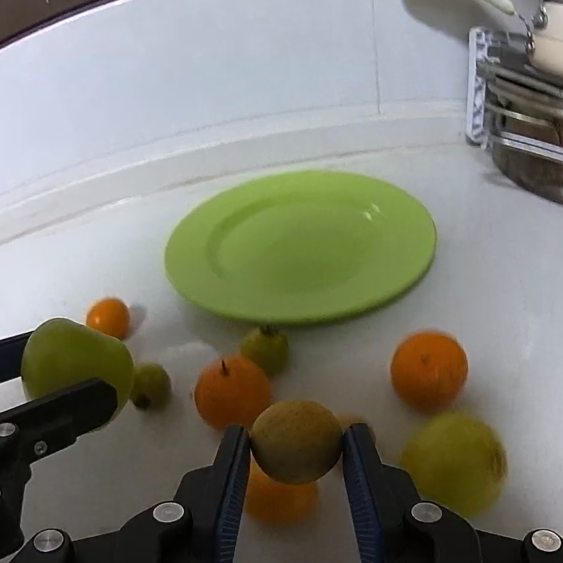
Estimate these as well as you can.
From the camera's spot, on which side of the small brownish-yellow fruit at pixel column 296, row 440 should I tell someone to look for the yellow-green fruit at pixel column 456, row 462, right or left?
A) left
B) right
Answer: B
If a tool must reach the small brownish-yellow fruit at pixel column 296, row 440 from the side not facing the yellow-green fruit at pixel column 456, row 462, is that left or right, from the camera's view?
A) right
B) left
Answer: B
